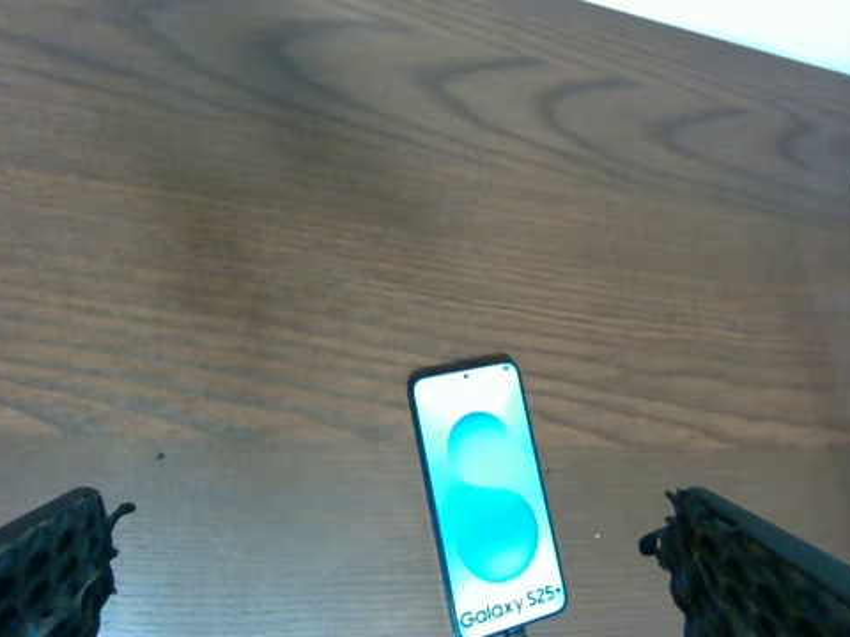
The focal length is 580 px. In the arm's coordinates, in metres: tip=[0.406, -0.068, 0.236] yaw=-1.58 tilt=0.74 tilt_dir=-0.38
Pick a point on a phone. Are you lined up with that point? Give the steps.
Phone: pixel (498, 554)
Spot straight below the gripper: (245, 471)
Gap right in the image ≈ 0.149 m
Gap up in the image ≈ -0.048 m
Image right, in the arm's axes = (cos(yaw), sin(yaw)) = (cos(-1.58), sin(-1.58)) = (-0.009, -1.000)
Image up, in the arm's axes = (-sin(yaw), cos(yaw)) = (1.000, -0.009)
Move = gap right * image right + gap up * image up = 0.149 * (-0.009, -1.000) + (-0.048) * (1.000, -0.009) = (-0.049, -0.149) m
New position = tip + move = (0.406, -0.068) + (-0.049, -0.149) = (0.357, -0.217) m
Distance to move = sqrt((-0.049)^2 + (-0.149)^2) = 0.157 m
Lined up (within 0.02 m)? 0.157 >= 0.02, so no
